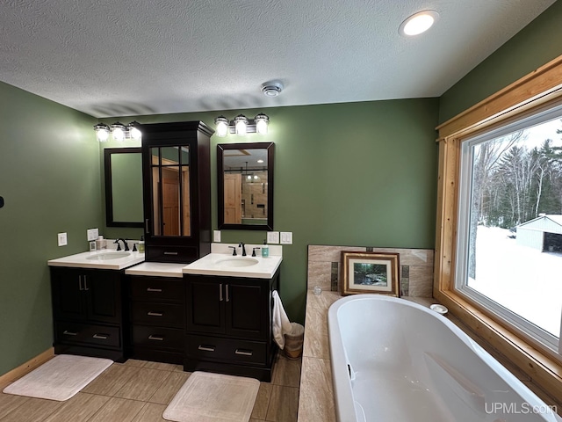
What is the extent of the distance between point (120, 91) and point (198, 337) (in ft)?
7.39

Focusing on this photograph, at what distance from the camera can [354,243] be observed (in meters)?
2.22

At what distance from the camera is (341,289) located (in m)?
2.17

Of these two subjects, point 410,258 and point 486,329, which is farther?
point 410,258

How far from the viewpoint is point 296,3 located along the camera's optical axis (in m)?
1.07

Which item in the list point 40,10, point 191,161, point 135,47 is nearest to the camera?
point 40,10

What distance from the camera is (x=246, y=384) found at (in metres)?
1.78

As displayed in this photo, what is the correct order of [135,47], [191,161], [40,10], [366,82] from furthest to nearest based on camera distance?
[191,161]
[366,82]
[135,47]
[40,10]

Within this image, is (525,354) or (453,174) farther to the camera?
(453,174)

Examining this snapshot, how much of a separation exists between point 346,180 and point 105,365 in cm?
280

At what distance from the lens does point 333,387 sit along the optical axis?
1.10m

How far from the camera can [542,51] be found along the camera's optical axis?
1125 millimetres

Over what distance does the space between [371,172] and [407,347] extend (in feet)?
4.96

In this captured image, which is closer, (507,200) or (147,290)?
(507,200)

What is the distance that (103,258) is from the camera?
234 cm

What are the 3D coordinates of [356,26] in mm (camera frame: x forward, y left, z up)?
(1206, -416, 1009)

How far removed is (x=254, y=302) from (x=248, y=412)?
0.71 meters

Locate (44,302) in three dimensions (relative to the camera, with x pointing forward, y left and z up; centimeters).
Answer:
(205, 221, -86)

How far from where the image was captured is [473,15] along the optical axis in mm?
1129

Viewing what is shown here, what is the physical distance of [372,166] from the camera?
215 cm

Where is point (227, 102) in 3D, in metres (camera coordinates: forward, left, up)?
(2.14, 0.52, 1.06)

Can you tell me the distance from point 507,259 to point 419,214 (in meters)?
0.74

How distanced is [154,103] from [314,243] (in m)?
2.13
